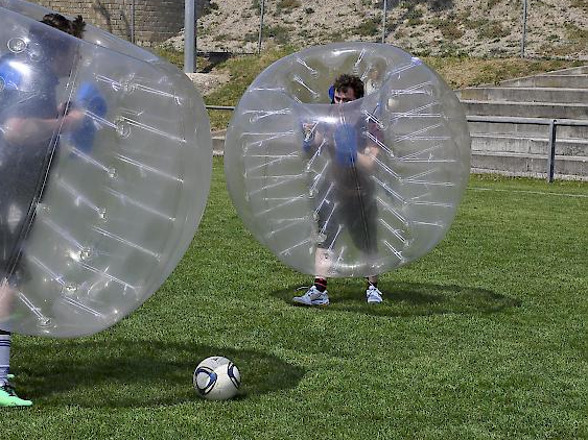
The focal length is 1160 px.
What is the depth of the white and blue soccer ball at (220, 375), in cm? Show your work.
Edge pixels: (192, 378), (241, 378)
Actual span ≈ 22.8 cm
Span in the image = 241 − 192 = 49 px
Depth = focal length × actual span ÷ span in the image = 1160 × 22.8 ÷ 49 = 539.8 cm
